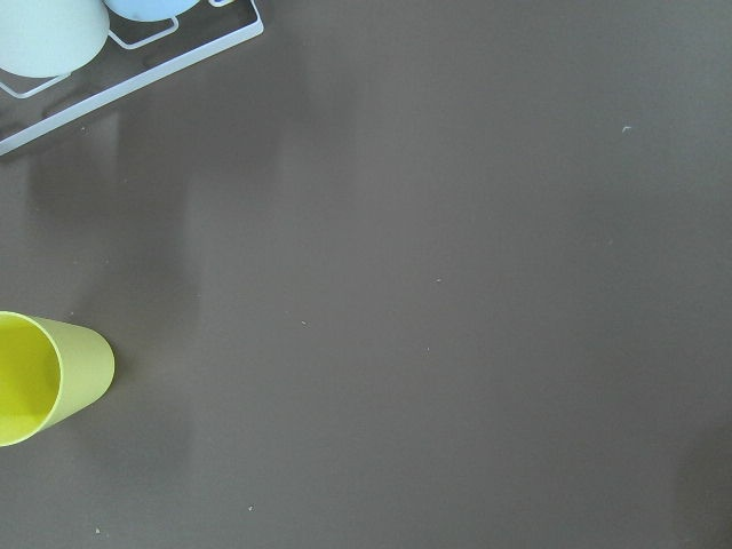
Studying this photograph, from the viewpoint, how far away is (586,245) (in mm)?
383

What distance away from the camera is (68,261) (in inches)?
15.51

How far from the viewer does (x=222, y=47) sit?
0.400 m

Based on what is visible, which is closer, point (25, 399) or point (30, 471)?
point (25, 399)

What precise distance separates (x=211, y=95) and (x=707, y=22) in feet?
1.230

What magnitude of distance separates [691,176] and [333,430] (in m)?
0.317

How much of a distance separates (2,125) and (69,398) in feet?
0.746

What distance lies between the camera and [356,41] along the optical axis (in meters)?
0.400

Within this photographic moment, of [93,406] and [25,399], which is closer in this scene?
[25,399]

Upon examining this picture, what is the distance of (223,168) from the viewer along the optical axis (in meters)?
0.396

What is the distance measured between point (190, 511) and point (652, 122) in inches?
17.18

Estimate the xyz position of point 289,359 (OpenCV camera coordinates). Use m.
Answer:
(-0.055, 0.060, 0.383)

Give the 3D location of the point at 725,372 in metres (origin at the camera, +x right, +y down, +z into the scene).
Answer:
(0.253, 0.067, 0.372)

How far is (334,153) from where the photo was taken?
394 mm

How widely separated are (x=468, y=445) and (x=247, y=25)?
0.346 metres

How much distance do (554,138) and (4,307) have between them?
425 millimetres

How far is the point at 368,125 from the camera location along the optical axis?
39.5 centimetres

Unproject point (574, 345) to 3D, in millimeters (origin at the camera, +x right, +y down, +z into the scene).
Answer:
(148, 49, 377)

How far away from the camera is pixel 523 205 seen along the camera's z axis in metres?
0.386

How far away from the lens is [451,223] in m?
0.387

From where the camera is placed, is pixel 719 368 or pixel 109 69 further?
pixel 109 69
